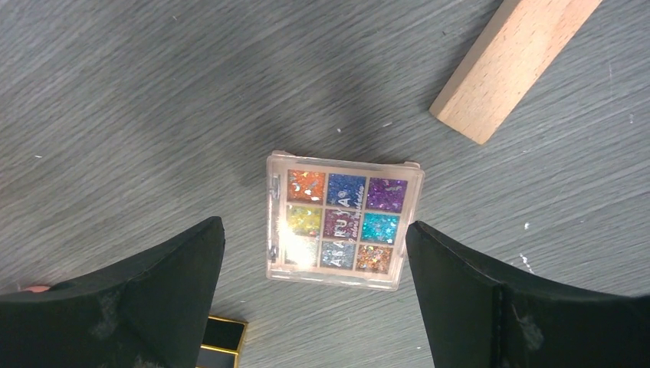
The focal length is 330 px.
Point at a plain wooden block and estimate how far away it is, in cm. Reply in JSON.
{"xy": [533, 26], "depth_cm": 11.6}
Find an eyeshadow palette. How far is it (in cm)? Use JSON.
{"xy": [342, 202], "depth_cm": 16.2}
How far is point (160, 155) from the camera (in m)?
0.163
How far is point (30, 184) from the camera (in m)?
0.174
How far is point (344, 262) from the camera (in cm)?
17.7
